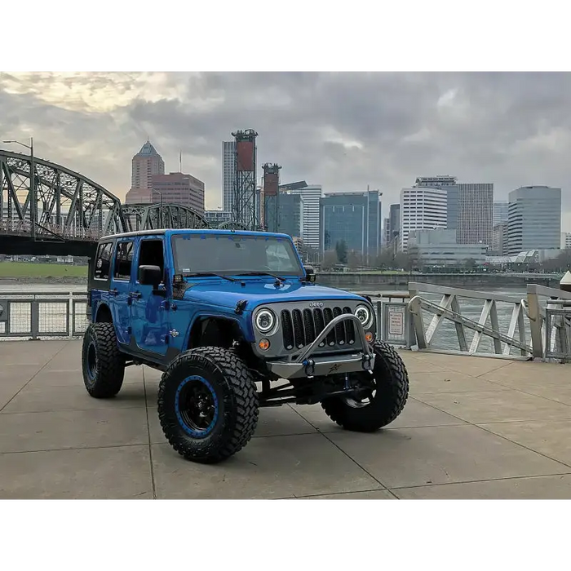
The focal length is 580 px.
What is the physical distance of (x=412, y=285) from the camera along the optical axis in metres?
11.7

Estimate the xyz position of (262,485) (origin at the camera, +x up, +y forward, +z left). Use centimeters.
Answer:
(-148, 432, 17)

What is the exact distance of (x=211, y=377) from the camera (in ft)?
15.1

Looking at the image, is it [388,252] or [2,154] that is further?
[2,154]

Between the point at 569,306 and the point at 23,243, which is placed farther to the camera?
the point at 23,243

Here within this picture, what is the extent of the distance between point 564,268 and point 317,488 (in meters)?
34.2

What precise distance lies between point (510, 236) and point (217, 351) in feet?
177

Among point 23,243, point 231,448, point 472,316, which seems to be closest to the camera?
point 231,448

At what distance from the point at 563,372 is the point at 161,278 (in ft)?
21.8

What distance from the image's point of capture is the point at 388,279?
38500 millimetres

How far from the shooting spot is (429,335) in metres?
11.7

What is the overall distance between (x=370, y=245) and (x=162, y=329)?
48.5m

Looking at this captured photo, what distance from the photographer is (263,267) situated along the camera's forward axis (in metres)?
6.25

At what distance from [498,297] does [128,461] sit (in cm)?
882

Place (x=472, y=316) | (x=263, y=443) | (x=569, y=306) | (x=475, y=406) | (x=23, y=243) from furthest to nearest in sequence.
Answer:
(x=23, y=243)
(x=472, y=316)
(x=569, y=306)
(x=475, y=406)
(x=263, y=443)

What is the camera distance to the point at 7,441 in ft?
18.0

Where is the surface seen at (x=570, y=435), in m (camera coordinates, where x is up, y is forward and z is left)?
(-1.48, 5.79, -2.83)

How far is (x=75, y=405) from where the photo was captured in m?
7.04

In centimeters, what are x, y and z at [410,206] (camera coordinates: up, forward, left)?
(943, 6994, -1501)

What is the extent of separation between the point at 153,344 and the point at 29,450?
1515 mm

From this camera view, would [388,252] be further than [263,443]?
Yes

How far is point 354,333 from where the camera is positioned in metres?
5.18

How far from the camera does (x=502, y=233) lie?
63.1m
